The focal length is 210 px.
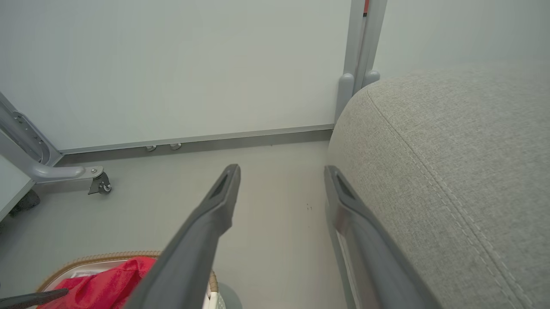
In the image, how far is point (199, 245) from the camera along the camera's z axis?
67 mm

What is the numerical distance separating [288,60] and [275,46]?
0.05 metres

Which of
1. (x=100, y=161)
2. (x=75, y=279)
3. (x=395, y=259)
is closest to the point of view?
(x=395, y=259)

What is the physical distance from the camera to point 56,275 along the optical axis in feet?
1.02

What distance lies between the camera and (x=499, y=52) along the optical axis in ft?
1.72

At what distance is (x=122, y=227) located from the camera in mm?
538

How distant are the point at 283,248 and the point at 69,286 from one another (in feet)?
1.23

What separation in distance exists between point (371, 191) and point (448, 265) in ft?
0.31

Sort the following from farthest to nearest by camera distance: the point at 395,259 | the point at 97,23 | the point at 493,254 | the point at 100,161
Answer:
the point at 100,161
the point at 97,23
the point at 493,254
the point at 395,259

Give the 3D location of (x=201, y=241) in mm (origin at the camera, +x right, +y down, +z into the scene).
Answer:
(-24, 29, 69)

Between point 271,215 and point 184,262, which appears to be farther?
point 271,215

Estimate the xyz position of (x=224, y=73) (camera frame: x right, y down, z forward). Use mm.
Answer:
(-128, -208, 542)

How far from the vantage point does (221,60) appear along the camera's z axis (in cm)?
52.1

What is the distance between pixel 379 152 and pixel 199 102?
50.8 centimetres

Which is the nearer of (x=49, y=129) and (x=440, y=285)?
(x=440, y=285)

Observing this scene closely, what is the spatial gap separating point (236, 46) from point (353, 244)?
529 millimetres

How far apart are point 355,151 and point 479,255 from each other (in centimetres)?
15.9

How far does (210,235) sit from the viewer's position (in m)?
0.07

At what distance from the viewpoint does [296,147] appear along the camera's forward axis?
0.70 m

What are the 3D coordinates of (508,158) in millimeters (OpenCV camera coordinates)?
(183, 3, 156)

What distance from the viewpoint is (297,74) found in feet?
1.80

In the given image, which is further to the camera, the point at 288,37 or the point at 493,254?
the point at 288,37

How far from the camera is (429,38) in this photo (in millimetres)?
503
